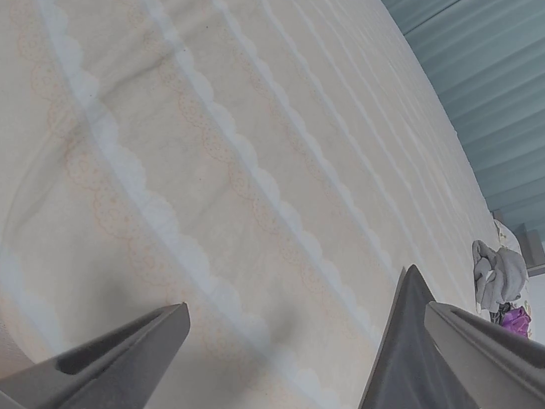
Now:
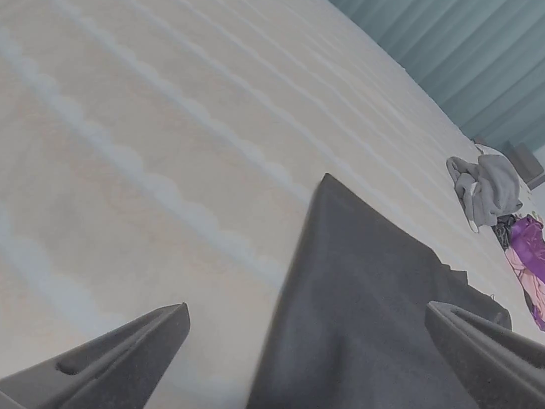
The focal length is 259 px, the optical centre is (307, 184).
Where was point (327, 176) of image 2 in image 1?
[413, 267]
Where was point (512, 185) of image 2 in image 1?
[520, 280]
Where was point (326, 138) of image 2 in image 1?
[410, 225]
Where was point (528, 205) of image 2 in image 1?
[524, 296]
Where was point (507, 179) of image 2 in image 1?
[517, 275]
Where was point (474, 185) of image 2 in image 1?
[490, 272]
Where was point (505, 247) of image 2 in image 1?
hidden
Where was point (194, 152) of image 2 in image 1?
[347, 240]
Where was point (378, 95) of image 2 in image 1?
[440, 171]
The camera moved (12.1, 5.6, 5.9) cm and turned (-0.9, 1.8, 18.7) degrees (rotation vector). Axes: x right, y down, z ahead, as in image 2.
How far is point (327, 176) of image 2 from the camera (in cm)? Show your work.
Same point in image 1: (413, 267)
Lens distortion: too large to triangulate
Estimated depth ≈ 23.5 cm
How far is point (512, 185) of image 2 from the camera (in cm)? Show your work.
Same point in image 1: (520, 280)
Lens distortion: too large to triangulate
Estimated depth ≈ 51.6 cm
